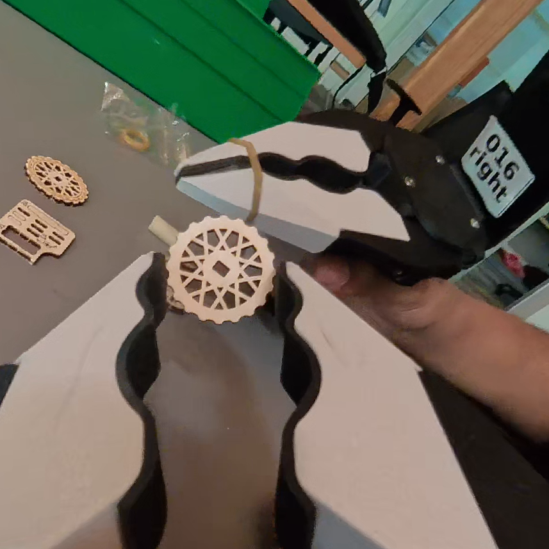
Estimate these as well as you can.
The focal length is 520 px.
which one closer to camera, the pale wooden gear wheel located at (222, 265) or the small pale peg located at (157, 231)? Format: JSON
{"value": "pale wooden gear wheel"}
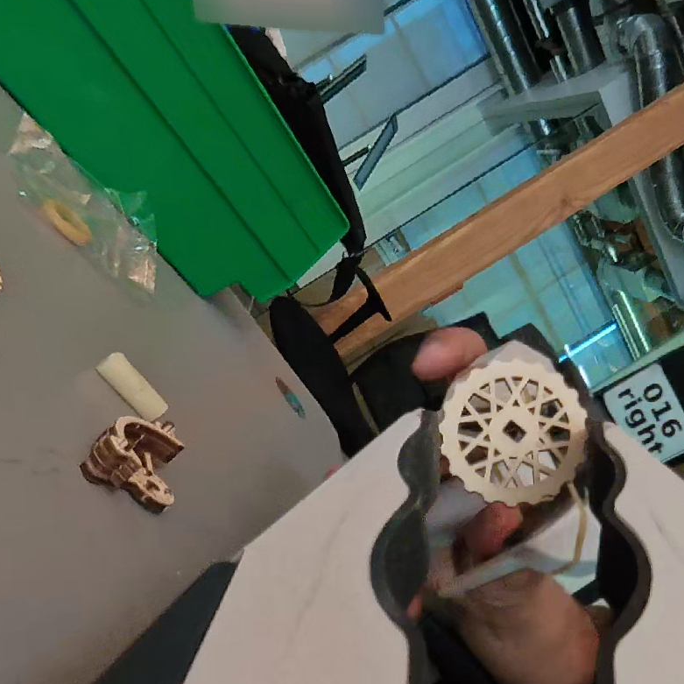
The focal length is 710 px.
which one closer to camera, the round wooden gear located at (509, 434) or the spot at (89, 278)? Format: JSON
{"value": "round wooden gear located at (509, 434)"}
